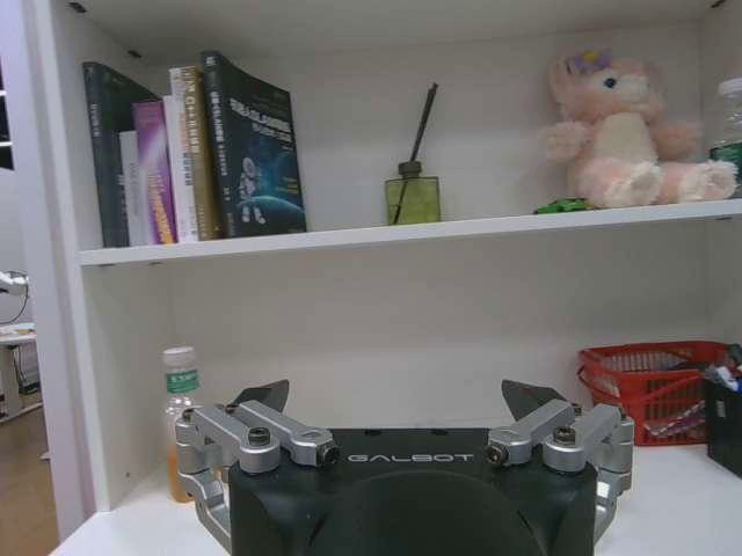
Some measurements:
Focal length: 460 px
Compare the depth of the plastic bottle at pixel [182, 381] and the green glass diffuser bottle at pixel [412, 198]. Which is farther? It would be the green glass diffuser bottle.
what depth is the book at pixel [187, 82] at I'd say 599 millimeters.
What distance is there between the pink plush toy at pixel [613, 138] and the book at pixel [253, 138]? roughly 538 millimeters
